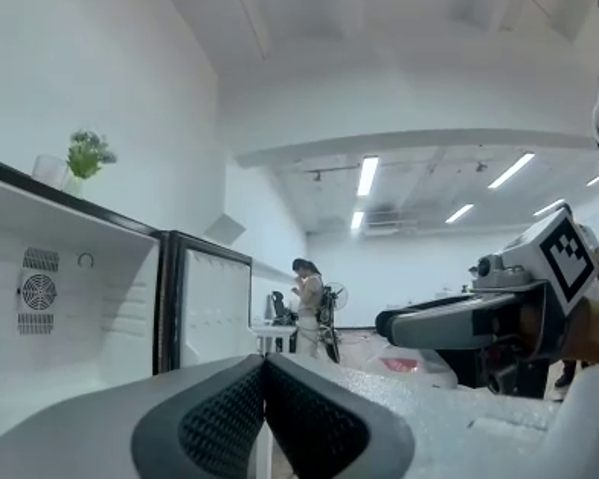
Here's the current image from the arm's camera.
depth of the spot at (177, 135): 130 cm
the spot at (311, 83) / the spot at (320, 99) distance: 20 cm
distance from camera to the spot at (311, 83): 169 cm
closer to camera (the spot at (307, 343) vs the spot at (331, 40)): the spot at (331, 40)
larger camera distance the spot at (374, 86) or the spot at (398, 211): the spot at (398, 211)
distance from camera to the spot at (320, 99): 166 cm
